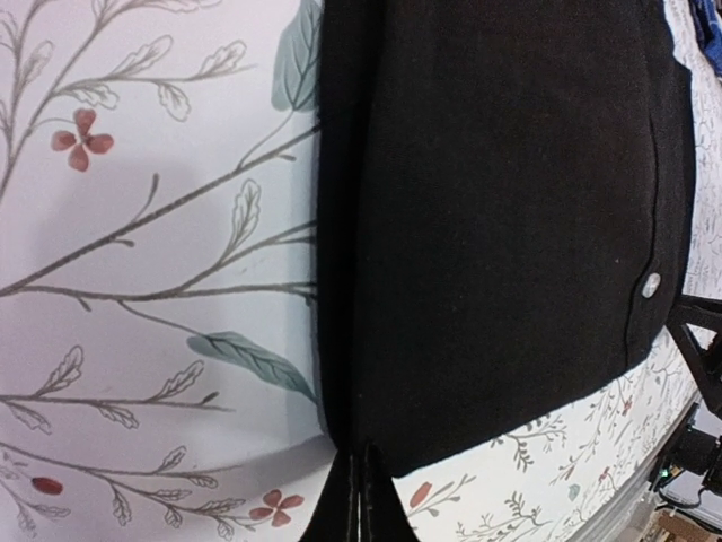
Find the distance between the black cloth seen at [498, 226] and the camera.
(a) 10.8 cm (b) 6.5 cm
a
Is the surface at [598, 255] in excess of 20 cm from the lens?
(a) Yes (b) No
b
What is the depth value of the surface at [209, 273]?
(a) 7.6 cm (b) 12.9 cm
a
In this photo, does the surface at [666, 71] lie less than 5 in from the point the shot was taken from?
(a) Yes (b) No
b
